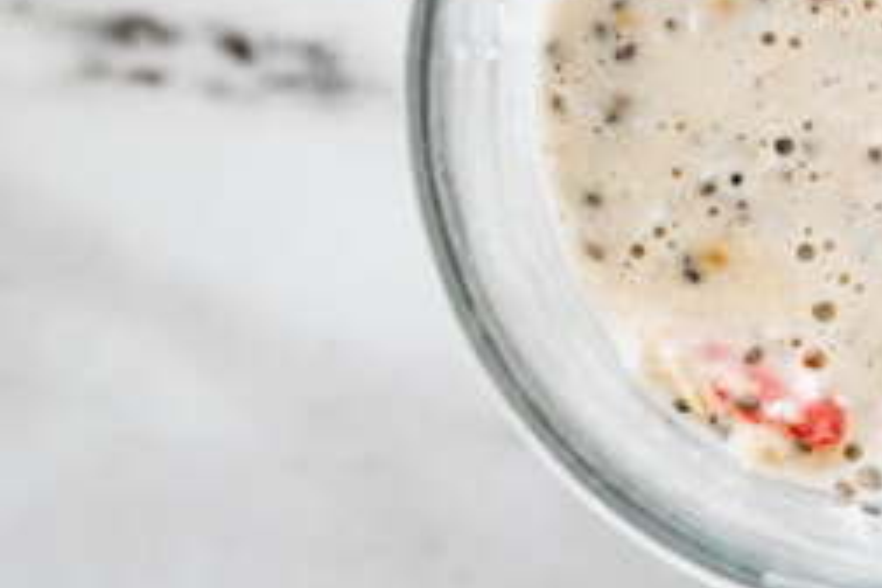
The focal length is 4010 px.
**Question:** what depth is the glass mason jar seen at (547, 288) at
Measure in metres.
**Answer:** 0.350 meters

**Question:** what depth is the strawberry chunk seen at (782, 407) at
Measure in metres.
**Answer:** 0.351 meters

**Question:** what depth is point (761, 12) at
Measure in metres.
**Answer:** 0.351 meters

